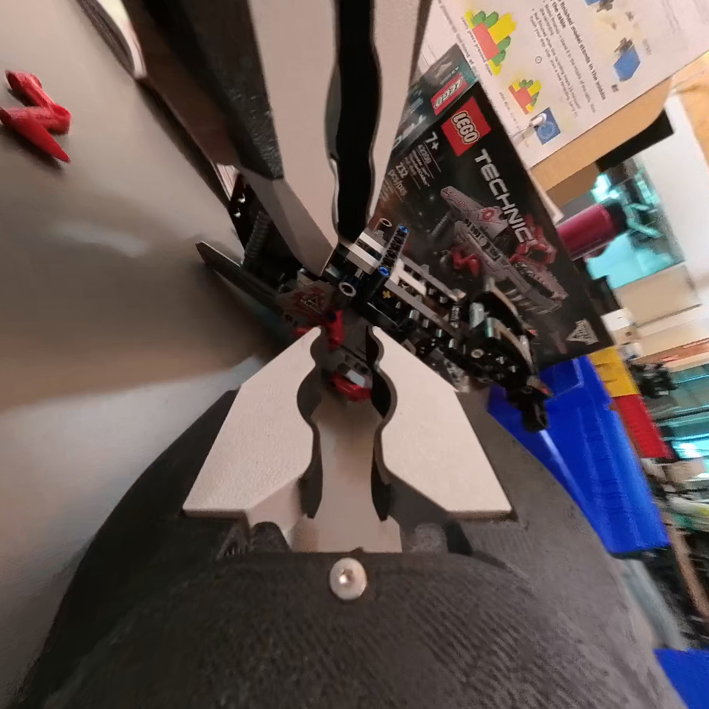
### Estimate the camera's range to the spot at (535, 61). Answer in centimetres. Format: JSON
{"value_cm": 35.5}

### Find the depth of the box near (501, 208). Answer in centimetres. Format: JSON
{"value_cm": 28.8}

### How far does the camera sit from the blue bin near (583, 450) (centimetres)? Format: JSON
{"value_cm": 49.7}

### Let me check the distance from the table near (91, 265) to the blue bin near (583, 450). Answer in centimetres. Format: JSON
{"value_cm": 61.7}

